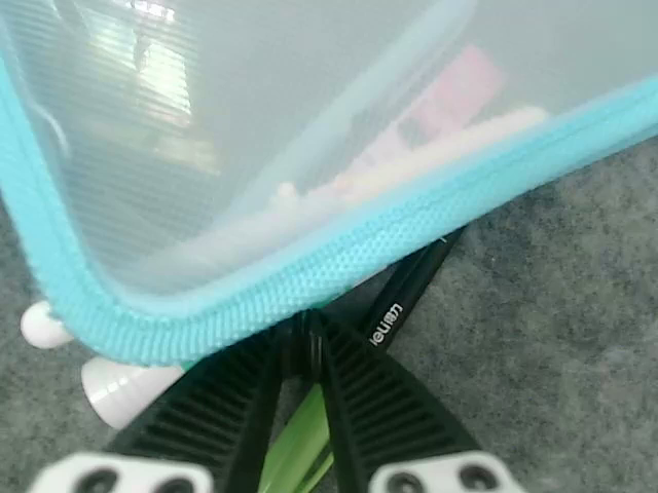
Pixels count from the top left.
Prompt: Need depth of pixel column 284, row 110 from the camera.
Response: About 13.5 centimeters.

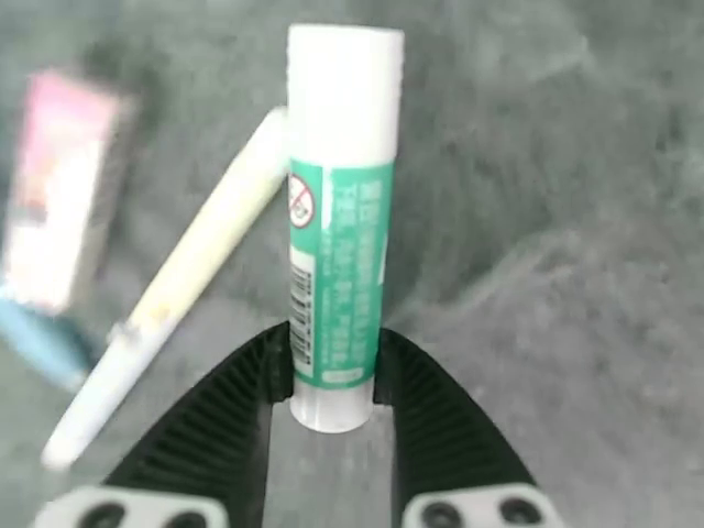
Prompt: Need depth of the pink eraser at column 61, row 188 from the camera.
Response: About 11.4 centimeters.

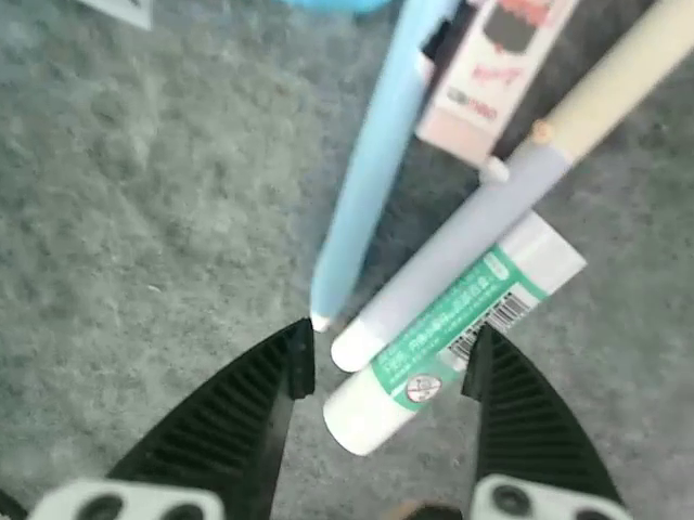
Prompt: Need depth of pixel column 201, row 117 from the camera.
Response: About 11.8 centimeters.

